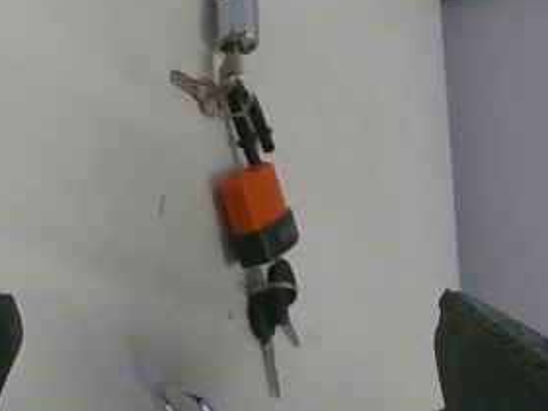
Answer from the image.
Now determine: the spot at (x=80, y=32) or the spot at (x=238, y=45), which is farther from the camera?
=> The spot at (x=238, y=45)
Distance of the spot at (x=203, y=256) from the lens in inches?
=> Approximately 13.4 inches
Work out how far the spot at (x=30, y=168) is from the camera's viewpoint. Answer in inches.
=> Approximately 9.6 inches
Is the spot at (x=293, y=373) out past 36 inches from the camera?
=> No
Tell me if the spot at (x=49, y=336) is beyond 6 inches from the camera.
=> Yes
I'd like the distance from the camera to the spot at (x=539, y=117). Answer in inches.
=> Approximately 34.6 inches
Between the spot at (x=203, y=256) and the spot at (x=49, y=336), how far is it in inches?
=> Approximately 4.2 inches
